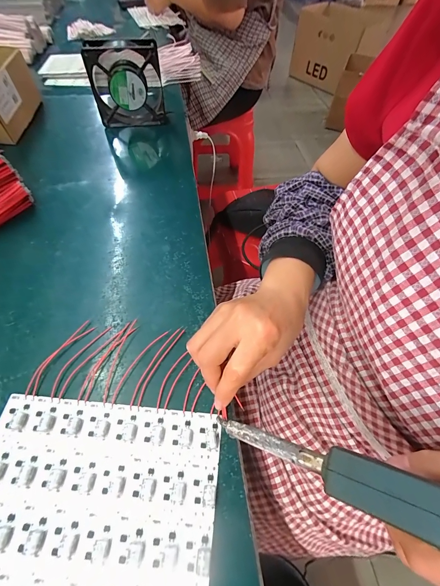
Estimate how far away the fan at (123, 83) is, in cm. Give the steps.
Edge pixels: (123, 39), (123, 127)
Actual size ≈ 15.6 cm
Size in pixels = 127 − 39 = 88 px
Focal length ≈ 280 px
Distance = focal length × actual size / size in pixels = 280 × 15.6 / 88 = 49.6 cm
